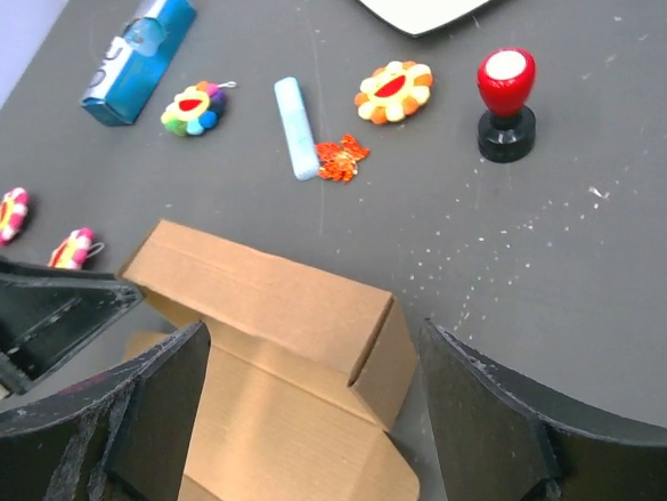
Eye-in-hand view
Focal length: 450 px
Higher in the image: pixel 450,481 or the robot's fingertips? The robot's fingertips are higher in the image.
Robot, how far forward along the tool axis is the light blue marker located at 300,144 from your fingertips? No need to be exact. Around 26 cm forward.
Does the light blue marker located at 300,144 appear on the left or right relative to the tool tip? That's left.
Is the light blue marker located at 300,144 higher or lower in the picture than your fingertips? In the picture, the light blue marker located at 300,144 appears higher than the fingertips.
